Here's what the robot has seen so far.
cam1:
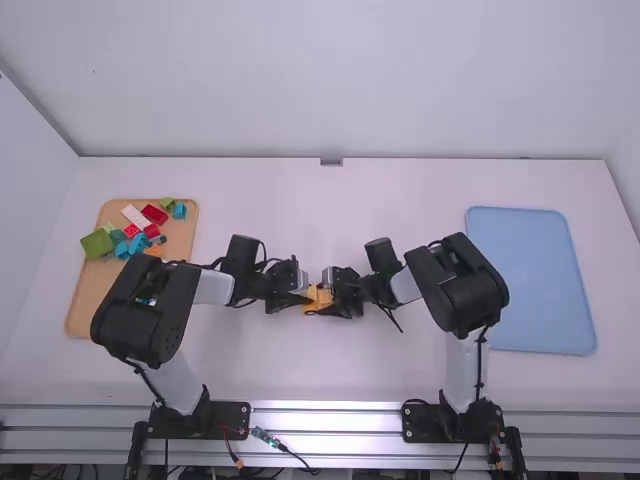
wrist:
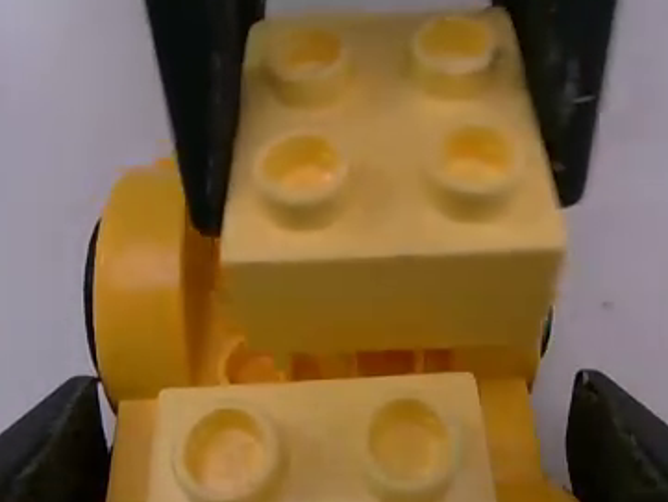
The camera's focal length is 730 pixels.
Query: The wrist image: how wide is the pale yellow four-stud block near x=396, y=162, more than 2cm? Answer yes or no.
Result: Yes.
